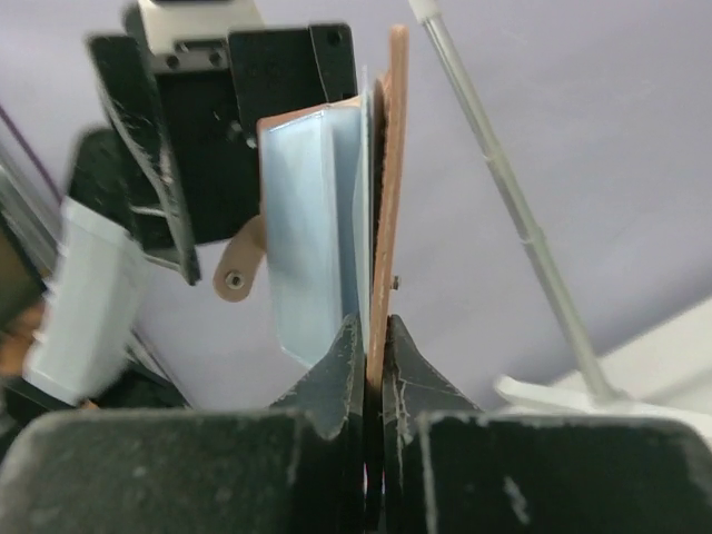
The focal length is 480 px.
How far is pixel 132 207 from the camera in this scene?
0.758ft

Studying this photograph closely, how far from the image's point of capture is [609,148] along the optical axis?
2.137 ft

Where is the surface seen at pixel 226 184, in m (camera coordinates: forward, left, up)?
(0.243, 0.064, 0.041)

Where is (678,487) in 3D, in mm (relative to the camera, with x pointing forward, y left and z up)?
(30, -21, -14)

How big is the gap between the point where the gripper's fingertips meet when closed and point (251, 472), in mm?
118

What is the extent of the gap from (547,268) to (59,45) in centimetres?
67.7

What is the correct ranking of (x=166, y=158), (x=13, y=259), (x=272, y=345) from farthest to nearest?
(x=272, y=345)
(x=13, y=259)
(x=166, y=158)

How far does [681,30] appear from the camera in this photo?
60.9 centimetres

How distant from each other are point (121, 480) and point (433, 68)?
669mm

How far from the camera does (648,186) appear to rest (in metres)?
0.66

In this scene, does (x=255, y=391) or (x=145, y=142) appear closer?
(x=145, y=142)

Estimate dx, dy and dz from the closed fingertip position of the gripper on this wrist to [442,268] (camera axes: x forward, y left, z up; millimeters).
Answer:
(551, -121, 15)

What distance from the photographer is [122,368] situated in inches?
17.45

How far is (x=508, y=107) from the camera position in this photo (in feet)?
2.10

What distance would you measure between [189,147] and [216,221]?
0.04 meters

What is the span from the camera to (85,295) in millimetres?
373

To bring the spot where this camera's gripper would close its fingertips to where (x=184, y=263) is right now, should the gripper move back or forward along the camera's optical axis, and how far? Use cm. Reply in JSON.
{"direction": "forward", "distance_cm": 4.2}

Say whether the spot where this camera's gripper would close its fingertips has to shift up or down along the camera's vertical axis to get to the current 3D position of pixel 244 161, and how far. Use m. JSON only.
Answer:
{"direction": "up", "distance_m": 0.070}

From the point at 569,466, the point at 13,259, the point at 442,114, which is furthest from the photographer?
the point at 442,114

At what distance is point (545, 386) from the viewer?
26.32 inches

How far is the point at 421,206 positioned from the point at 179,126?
479 mm

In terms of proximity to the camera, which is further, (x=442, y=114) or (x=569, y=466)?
(x=442, y=114)

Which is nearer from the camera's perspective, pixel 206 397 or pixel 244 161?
pixel 244 161

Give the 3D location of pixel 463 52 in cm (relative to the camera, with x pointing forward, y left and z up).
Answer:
(62.4, -14.2, 28.1)

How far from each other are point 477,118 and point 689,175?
38.6 cm

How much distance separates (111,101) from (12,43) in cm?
60.2

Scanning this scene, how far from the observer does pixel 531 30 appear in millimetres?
615
